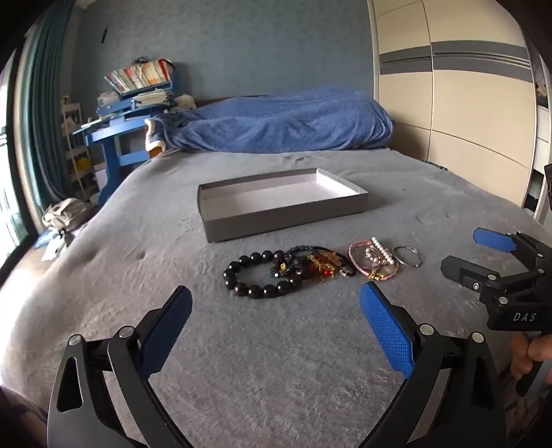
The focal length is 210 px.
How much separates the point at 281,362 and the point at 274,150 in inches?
40.24

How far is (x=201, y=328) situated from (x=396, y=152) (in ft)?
3.942

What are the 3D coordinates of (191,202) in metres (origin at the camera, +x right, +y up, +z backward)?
(-0.185, 0.055, -0.436)

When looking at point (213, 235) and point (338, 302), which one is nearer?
point (338, 302)

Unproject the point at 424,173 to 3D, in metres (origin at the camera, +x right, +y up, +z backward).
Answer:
(0.565, 0.208, -0.647)

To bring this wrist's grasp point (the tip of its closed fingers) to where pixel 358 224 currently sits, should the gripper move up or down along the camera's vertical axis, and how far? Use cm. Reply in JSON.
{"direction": "up", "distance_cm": 4.0}

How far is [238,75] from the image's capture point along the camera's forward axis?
4.790 feet

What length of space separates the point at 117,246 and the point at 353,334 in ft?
1.173

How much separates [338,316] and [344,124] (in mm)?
1080

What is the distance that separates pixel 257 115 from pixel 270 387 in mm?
1276

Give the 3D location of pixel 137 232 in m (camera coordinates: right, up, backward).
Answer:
(-0.249, -0.008, -0.324)

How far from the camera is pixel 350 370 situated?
130 mm

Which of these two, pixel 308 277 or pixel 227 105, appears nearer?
pixel 308 277

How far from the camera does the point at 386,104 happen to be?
162.6 cm

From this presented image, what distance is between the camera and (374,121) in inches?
38.28

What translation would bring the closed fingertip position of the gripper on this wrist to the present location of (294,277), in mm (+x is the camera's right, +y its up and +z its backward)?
(20, -17, -89)

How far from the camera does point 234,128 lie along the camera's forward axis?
1024 millimetres

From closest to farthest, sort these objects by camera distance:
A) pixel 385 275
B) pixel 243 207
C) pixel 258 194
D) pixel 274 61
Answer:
pixel 385 275, pixel 243 207, pixel 258 194, pixel 274 61

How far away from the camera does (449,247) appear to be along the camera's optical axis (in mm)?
261

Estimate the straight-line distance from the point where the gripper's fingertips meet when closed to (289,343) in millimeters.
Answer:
70

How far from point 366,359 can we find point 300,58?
210.0 centimetres

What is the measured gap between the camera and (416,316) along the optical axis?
16.5 cm

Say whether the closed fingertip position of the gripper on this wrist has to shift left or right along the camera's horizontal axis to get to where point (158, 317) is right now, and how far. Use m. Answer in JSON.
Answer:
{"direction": "left", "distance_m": 0.050}

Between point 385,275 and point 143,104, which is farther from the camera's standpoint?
point 143,104

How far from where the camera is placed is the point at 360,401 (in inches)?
4.10

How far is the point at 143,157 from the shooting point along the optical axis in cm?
152.5

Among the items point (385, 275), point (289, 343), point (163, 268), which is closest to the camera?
point (289, 343)
